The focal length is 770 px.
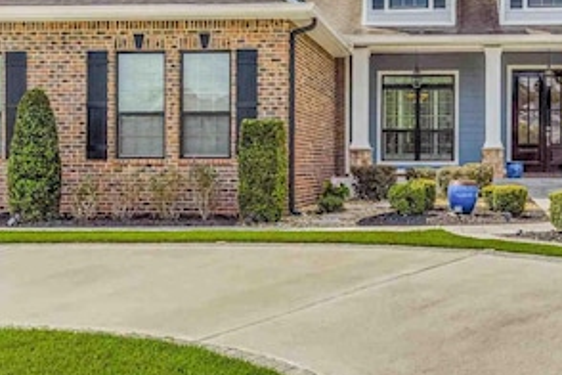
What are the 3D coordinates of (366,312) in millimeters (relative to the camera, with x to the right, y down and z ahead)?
(690, 1009, 6150)

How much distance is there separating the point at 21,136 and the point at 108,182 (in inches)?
62.6

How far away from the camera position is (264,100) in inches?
521

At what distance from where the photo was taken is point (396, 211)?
12976 millimetres

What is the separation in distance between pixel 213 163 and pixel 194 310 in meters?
7.13

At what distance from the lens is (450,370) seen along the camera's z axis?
463 cm

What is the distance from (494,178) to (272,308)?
1073 centimetres

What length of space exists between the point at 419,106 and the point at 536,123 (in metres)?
2.78

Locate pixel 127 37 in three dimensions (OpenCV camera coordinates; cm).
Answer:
(-261, -260, 1382)

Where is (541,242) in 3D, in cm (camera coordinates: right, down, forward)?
(338, 71, 958)

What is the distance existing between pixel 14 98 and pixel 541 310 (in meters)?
10.9

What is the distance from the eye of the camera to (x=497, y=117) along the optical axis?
16.2 m

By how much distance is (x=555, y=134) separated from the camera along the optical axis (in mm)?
17148

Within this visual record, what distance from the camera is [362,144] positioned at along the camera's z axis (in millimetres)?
16840

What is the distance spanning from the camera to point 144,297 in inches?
280

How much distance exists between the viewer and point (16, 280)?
26.6ft

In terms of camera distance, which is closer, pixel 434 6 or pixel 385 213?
pixel 385 213

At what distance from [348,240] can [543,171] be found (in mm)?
8912

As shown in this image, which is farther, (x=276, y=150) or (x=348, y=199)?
(x=348, y=199)

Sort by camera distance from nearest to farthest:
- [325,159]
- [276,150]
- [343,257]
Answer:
[343,257] → [276,150] → [325,159]

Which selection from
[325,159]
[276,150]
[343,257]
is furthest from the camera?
[325,159]

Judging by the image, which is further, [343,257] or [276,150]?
[276,150]

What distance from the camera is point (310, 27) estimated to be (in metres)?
13.4
